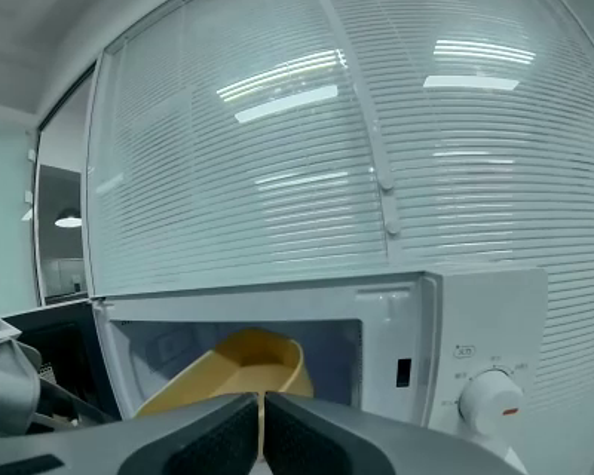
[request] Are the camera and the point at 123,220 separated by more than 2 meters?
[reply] no
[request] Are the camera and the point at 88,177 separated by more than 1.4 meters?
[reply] no
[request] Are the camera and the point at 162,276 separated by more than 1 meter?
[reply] no
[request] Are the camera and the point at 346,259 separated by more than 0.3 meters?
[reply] yes
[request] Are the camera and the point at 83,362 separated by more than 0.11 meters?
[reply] yes
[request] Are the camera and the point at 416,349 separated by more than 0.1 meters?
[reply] yes
